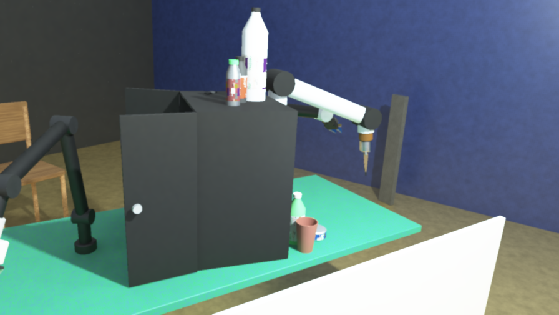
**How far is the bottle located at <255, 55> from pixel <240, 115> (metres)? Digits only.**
0.3

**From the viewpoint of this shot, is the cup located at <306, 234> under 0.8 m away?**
no

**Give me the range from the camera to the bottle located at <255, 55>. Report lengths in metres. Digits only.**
1.4

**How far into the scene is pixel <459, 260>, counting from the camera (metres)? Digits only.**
1.4

